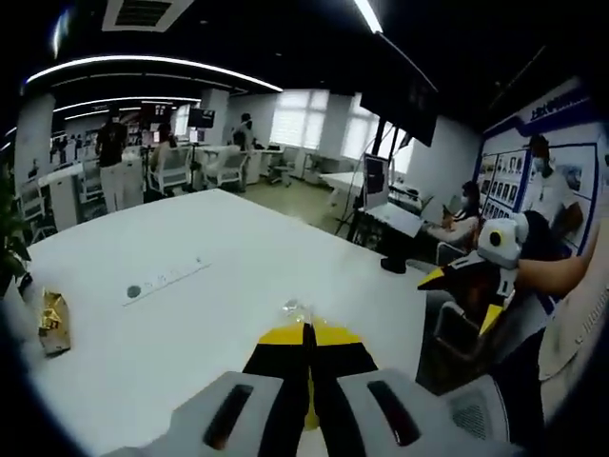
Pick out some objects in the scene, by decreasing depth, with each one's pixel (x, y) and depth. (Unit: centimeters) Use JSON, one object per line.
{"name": "white office chair", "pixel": [283, 171], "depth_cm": 457.5}
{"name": "white desk", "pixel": [258, 164], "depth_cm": 409.9}
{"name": "computer monitor", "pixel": [196, 135], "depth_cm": 295.1}
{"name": "black tv screen", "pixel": [198, 118], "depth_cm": 275.9}
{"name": "white office chair", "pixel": [228, 165], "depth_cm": 266.1}
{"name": "white office chair", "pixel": [173, 170], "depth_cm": 216.3}
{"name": "white desk", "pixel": [344, 182], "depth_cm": 210.1}
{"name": "white desk", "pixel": [401, 220], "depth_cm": 83.6}
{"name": "black tv screen", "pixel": [394, 89], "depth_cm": 60.8}

